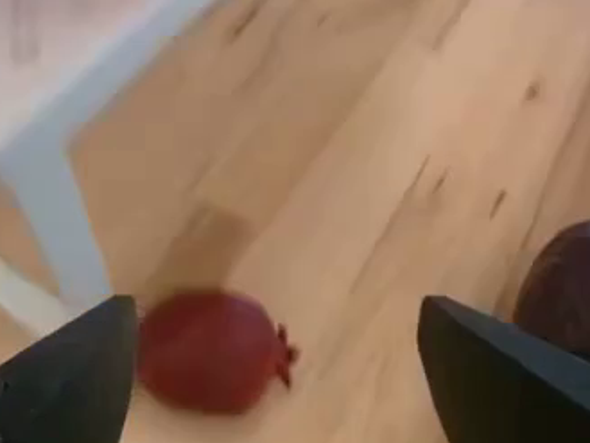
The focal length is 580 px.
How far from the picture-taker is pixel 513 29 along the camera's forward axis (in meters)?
0.330

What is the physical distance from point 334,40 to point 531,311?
175 millimetres

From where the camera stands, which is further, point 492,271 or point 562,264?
point 492,271

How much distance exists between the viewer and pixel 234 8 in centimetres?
32.1

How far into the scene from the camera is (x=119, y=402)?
90 mm

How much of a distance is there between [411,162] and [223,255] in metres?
0.098

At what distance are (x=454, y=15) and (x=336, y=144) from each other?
0.402 feet

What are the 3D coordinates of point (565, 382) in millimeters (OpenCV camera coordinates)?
(33, 20, 74)

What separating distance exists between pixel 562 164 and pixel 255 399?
185 mm

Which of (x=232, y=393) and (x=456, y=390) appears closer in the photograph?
(x=456, y=390)

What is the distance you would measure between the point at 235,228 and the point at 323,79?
99mm

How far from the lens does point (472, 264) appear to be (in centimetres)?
24.3

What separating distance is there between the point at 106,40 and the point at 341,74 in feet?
0.659

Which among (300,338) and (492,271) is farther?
(492,271)

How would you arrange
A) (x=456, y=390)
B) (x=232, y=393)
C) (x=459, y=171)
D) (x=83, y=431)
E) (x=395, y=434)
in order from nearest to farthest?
(x=83, y=431), (x=456, y=390), (x=232, y=393), (x=395, y=434), (x=459, y=171)

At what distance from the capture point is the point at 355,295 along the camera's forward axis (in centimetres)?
23.0

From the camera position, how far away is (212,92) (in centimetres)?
28.2

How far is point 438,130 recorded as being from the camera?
282mm

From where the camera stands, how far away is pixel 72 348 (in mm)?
77

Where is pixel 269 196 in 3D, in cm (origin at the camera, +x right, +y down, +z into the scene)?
(-1.1, -1.1, 25.1)

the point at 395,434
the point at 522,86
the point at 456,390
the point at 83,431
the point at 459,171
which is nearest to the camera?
the point at 83,431

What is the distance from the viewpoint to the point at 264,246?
0.237m

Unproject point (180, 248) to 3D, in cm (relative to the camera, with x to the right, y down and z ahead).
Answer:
(-4.7, 1.1, 23.2)
